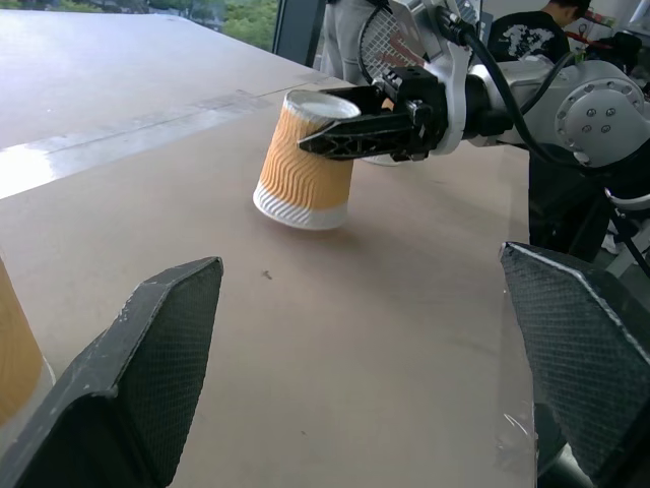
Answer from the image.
Query: What's the distance to the surface at x=296, y=165 from the camera position (cm)?
Result: Approximately 28.2 centimetres.
Query: How far is the yellow paper cup at x=305, y=163 from me, looking through this camera (cm)?
Result: Approximately 28.0 centimetres.
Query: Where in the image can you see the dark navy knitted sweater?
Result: I can't answer that: there isn't a dark navy knitted sweater in the photo.
Query: In terms of distance to the camera, which is greater: the surface at x=524, y=308 or the brown table at x=386, y=336?
Result: The brown table at x=386, y=336.
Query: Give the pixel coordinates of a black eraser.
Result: The camera can't see the black eraser from here.
